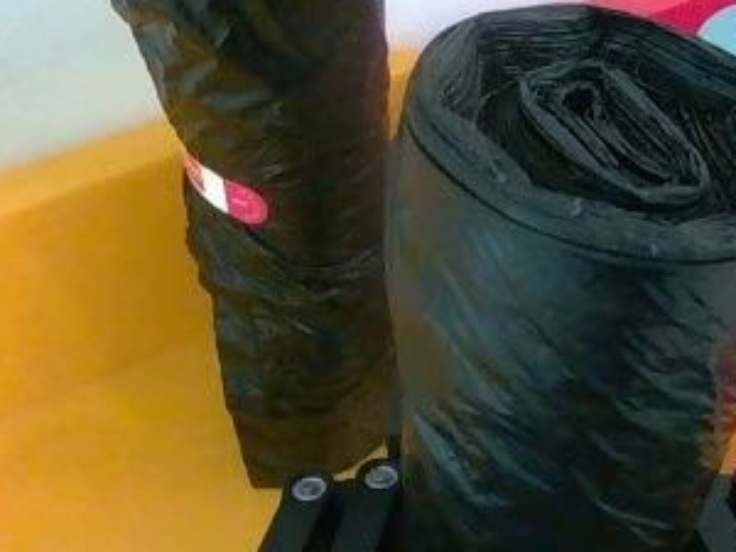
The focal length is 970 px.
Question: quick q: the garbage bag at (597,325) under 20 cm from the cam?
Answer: yes

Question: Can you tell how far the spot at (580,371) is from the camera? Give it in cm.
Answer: 9.8 cm or so.

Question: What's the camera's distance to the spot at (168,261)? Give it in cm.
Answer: About 26.4 cm from the camera.

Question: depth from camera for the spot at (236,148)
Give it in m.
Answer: Depth: 0.190 m.

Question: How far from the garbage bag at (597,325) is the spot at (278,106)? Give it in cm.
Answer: Straight line: 10.2 cm.

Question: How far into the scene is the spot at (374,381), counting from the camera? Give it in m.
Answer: Its depth is about 0.235 m.

